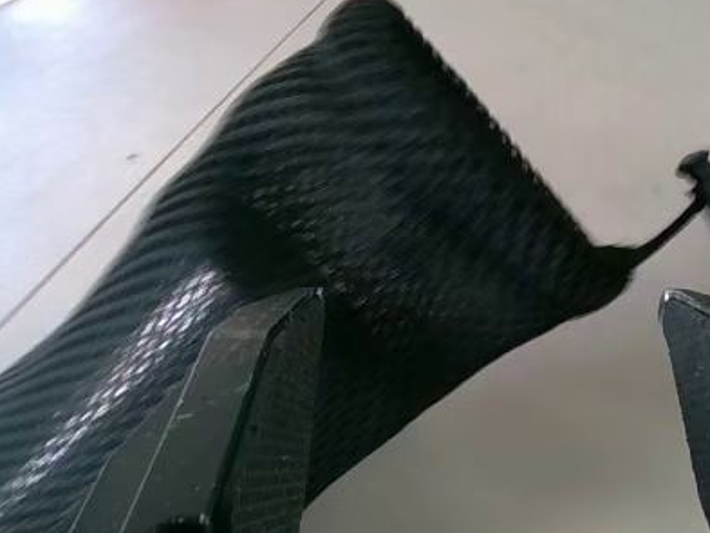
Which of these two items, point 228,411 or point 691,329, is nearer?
point 228,411

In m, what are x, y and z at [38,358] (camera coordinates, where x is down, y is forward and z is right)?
(0.021, 0.168, -0.072)

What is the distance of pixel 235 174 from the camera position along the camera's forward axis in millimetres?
143

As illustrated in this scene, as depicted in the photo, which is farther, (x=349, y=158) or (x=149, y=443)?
(x=349, y=158)

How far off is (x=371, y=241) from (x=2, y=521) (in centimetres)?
9.7

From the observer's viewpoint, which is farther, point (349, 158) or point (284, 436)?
point (349, 158)

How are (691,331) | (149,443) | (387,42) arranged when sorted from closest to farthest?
(149,443)
(691,331)
(387,42)

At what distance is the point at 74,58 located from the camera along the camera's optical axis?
363 millimetres

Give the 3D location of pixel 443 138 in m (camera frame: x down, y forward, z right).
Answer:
(-0.024, 0.132, 0.016)

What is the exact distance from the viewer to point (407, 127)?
13.3 cm

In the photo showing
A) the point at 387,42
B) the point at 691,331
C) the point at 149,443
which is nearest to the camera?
the point at 149,443

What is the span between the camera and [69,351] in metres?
0.161

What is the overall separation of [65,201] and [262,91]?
162 millimetres

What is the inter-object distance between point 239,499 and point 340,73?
0.304 ft

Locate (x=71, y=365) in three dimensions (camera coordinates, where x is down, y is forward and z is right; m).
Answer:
(0.021, 0.159, -0.061)

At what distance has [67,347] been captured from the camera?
0.531ft

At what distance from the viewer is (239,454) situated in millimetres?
67

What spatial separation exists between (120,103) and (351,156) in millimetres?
226

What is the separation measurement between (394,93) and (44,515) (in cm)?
11.0

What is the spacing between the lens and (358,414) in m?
0.144

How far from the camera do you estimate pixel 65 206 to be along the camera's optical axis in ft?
0.901

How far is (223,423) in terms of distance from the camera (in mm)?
68

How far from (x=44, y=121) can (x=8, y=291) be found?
0.107m
